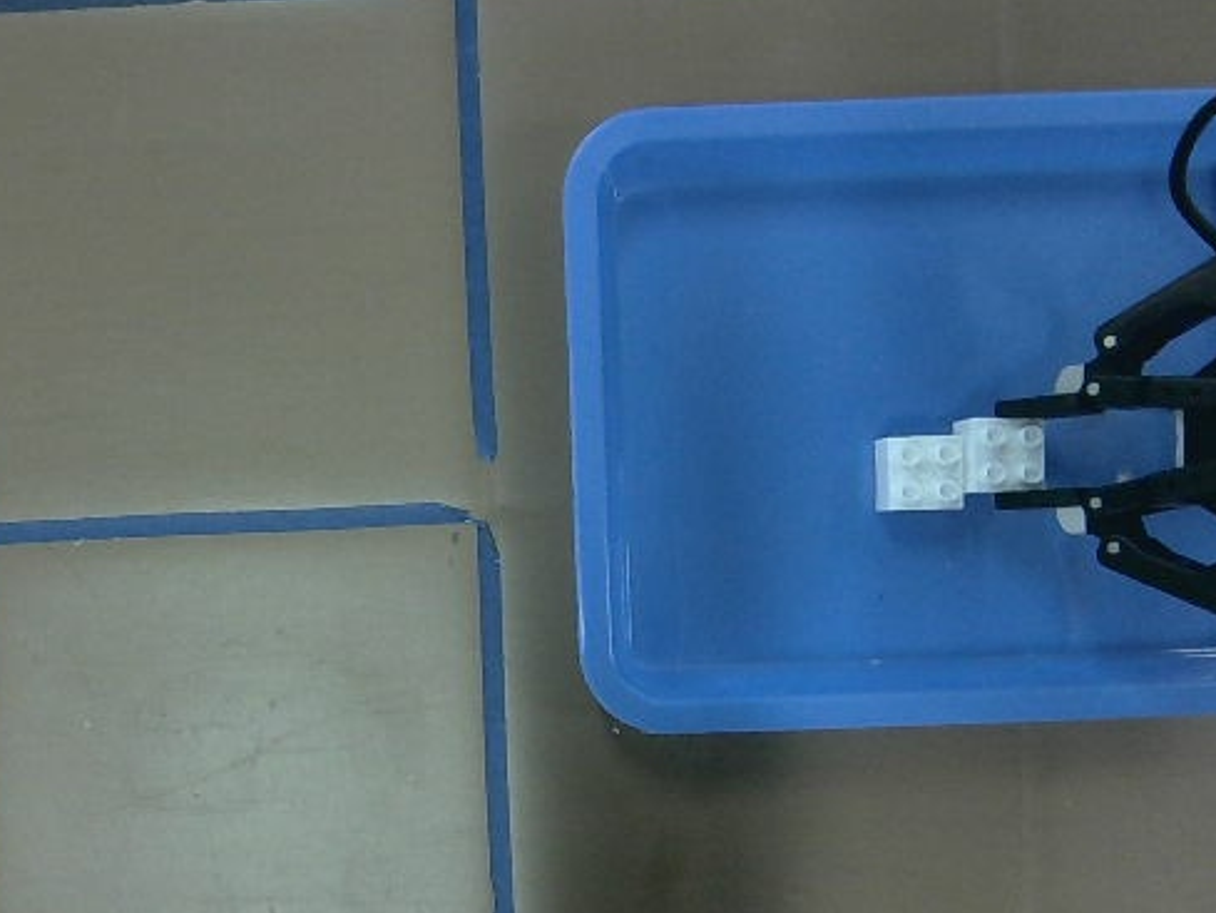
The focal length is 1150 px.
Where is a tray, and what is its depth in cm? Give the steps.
Location: (590, 436)
Edges: (909, 100), (932, 724)
Size in pixels = √((932 − 909)² + (724 − 100)²) = 624 px
True size ≈ 26.4 cm
Depth = focal length × true size ÷ size in pixels = 1150 × 26.4 ÷ 624 = 48.7 cm
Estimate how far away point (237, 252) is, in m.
0.525
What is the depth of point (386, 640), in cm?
52.6
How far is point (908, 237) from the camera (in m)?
0.516
